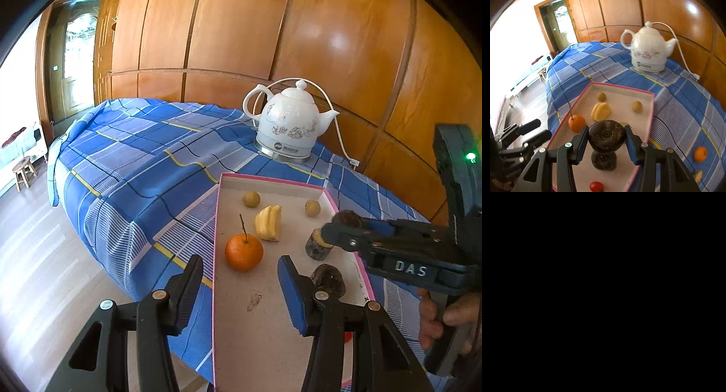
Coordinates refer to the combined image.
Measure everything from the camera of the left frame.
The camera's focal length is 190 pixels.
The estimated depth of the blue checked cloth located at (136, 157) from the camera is 13.4 inches.
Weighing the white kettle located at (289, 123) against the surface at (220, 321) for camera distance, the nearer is the surface at (220, 321).
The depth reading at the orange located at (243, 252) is 7.2 inches.
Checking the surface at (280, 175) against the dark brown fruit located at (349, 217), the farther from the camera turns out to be the surface at (280, 175).
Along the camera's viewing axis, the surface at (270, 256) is 8.7 inches out.
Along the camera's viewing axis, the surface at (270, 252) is 8.9 inches out.
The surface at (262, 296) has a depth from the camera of 7.2 inches.
